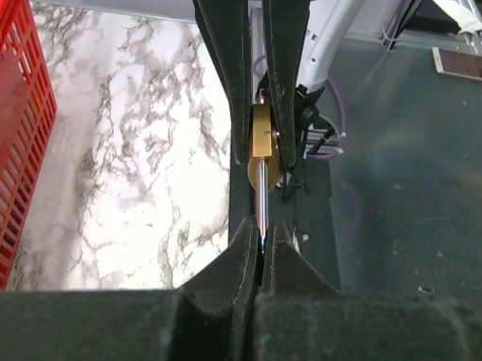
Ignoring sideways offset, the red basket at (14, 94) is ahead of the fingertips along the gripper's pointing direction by 10 in.
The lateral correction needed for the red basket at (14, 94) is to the left.
